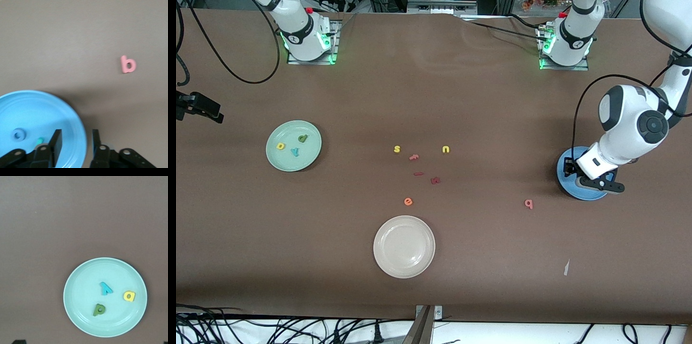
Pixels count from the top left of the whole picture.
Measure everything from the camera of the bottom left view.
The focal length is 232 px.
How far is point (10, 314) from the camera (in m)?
0.587
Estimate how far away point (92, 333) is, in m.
0.571
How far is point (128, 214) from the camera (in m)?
0.533
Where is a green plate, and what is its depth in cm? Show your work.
Location: (104, 297)
Endpoints: (63, 297), (147, 297)
Apparent size = 147 - 63 = 84 px
Real size ~ 19.8 cm
Depth = focal length * real size / apparent size = 232 * 19.8 / 84 = 54.7 cm
